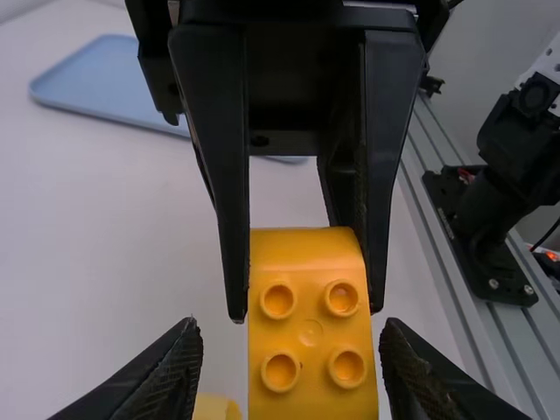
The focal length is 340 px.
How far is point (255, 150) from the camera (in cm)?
14.5
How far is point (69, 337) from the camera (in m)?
0.247
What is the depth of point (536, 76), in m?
0.291
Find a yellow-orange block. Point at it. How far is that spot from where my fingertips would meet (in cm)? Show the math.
Where the fingertips would meet: at (289, 337), depth ≈ 9.5 cm
Yellow-orange block: at (310, 328), depth ≈ 8.3 cm
Ahead = object depth − fingertip depth = 8.3 − 9.5 = -1.2 cm
Right of the fingertips ≈ 0.5 cm
Down from the fingertips ≈ -0.6 cm
Distance = √(ahead² + right² + down²) = √((-1.2)² + 0.5² + (-0.6)²) = 1.4 cm
